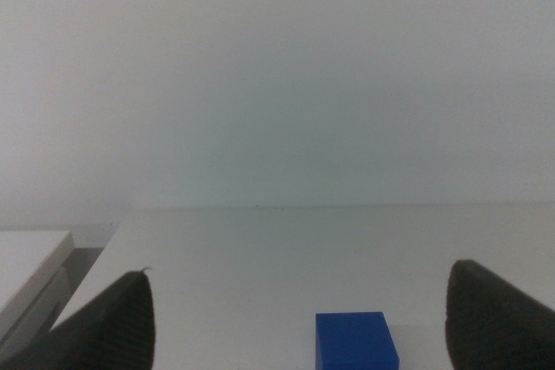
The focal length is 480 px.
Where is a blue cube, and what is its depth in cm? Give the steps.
Position in the image: (355, 339)
Edges: (315, 341), (392, 341)
Size in pixels = 392 - 315 = 77 px
True size ~ 5.3 cm
Depth = focal length * true size / size in pixels = 480 * 5.3 / 77 = 33.0 cm
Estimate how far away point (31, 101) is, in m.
0.60
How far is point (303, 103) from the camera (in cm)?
60.2
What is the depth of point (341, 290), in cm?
48.1
